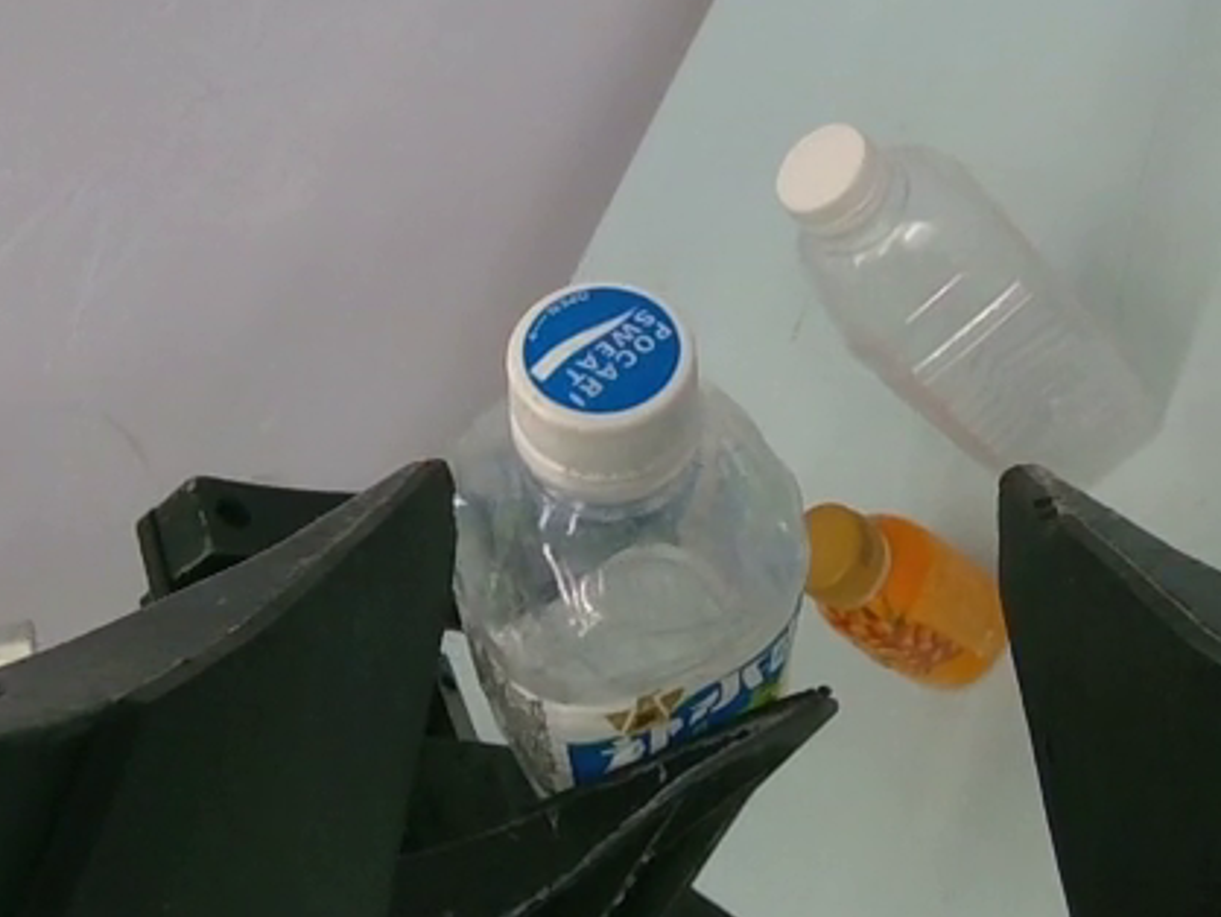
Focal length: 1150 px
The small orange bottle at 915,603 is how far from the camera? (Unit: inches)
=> 19.0 inches
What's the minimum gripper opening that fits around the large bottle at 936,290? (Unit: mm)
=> 75 millimeters
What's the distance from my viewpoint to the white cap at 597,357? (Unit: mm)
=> 172 millimeters
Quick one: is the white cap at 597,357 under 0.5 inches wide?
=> nope
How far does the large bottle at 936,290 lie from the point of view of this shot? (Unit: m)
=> 0.428 meters
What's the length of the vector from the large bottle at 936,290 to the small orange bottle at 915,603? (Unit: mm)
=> 139 millimeters
